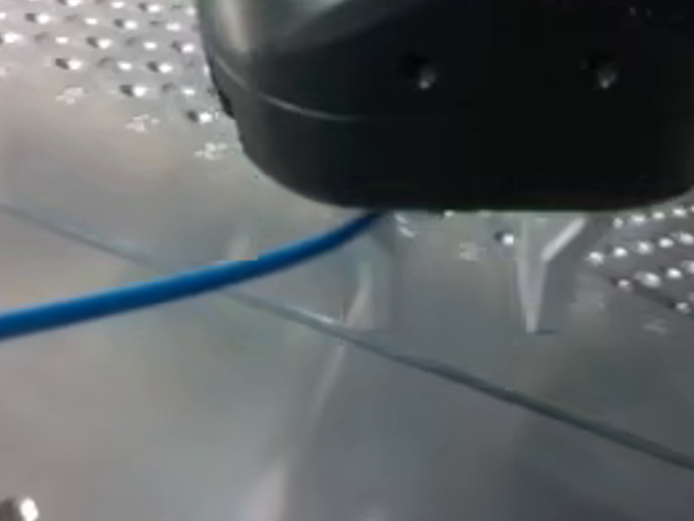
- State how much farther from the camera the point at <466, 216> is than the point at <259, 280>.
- 5.7 cm
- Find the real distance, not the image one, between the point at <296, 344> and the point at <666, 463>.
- 9.2 cm
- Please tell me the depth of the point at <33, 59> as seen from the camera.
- 24.0 cm
